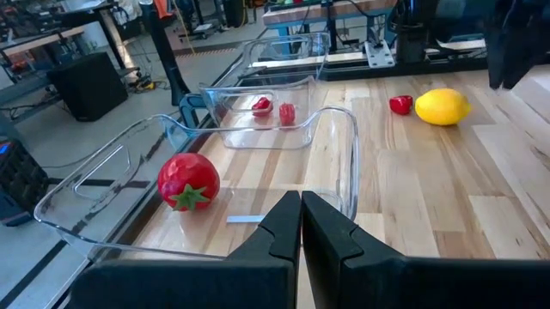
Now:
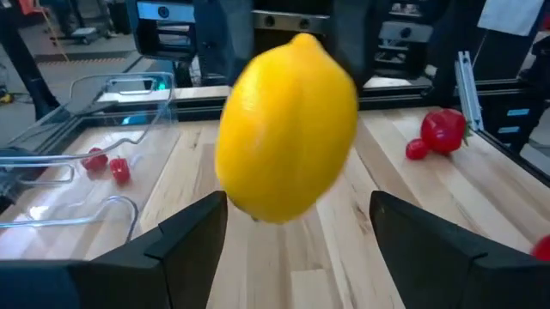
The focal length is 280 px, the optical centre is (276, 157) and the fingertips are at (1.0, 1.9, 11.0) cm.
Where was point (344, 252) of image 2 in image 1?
[528, 185]
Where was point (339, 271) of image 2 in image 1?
[525, 199]
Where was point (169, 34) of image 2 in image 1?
out of view
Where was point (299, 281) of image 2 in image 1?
[479, 203]
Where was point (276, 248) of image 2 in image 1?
[447, 176]
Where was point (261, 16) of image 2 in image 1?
out of view
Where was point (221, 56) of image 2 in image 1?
out of view
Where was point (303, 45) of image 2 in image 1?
out of view
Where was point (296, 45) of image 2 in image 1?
out of view
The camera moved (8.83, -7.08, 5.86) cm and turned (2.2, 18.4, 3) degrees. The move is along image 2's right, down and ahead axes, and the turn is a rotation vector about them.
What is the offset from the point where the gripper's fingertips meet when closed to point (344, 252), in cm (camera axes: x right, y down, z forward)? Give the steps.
Match in image 1: (528, 185)
Lens distortion: small
With the camera's turn undone = (528, 185) rotated by (-2.2, -18.4, -3) degrees = (400, 181)
Shift in y = 181 - 252 = -71 px
Pixels from centre = 181 - 157 = 24 px
Depth = (focal length * move down - pixels from centre * move ahead) / shift = (280 * (-7.08) - 24 * 5.86) / (-71) = (-1982.4 - 140.64) / (-71) = -2123.04 / (-71) = 29.9 cm
Right of the camera: about 7.2 cm
Down from the camera: about 10.3 cm
From the fingertips = (right, down, depth) - fingertips = (7.2, 10.3, 29.9) - (1.0, 1.9, 11.0) = (6.2, 8.4, 18.9) cm
Between the fingers? no
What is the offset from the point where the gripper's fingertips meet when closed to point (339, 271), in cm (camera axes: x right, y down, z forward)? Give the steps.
Match in image 1: (525, 199)
Lens distortion: small
With the camera's turn undone = (525, 199) rotated by (-2.2, -18.4, -3) degrees = (399, 193)
Shift in y = 193 - 271 = -78 px
Pixels from centre = 193 - 157 = 36 px
Depth = (focal length * move down - pixels from centre * move ahead) / shift = (280 * (-7.08) - 36 * 5.86) / (-78) = (-1982.4 - 210.96) / (-78) = -2193.36 / (-78) = 28.1 cm
Right of the camera: about 6.3 cm
Down from the camera: about 11.6 cm
From the fingertips = (right, down, depth) - fingertips = (6.3, 11.6, 28.1) - (1.0, 1.9, 11.0) = (5.3, 9.7, 17.1) cm
Between the fingers? no
